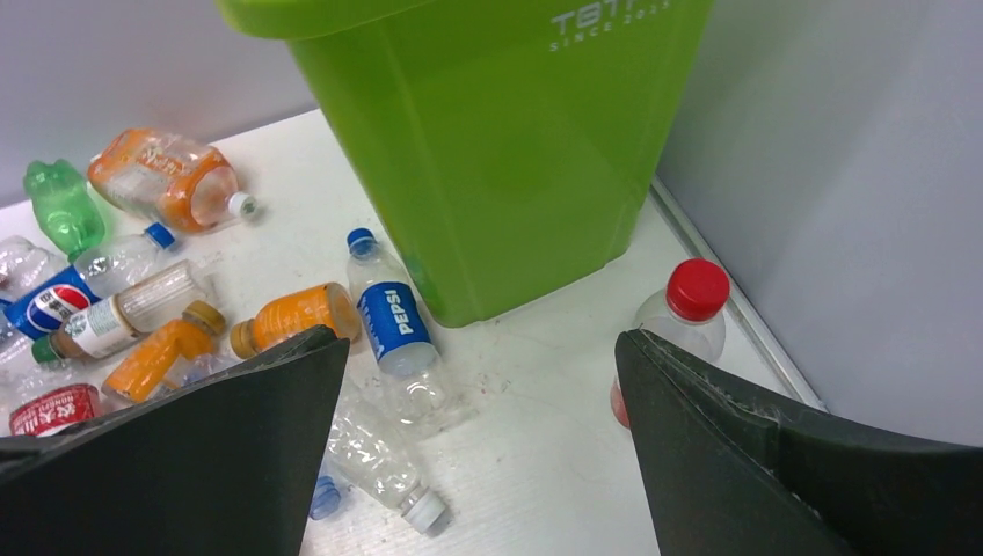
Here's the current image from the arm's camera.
If a tracker's offset is estimated x minus true x (rightward positive), and it put the estimate on the red cap at 698,290 when the truth was the blue-labelled bottle at 410,365, is the offset negative or positive?

positive

If the image centre were the origin and the x-axis pointed right, would the red cap at 698,290's x value be positive or negative?

positive

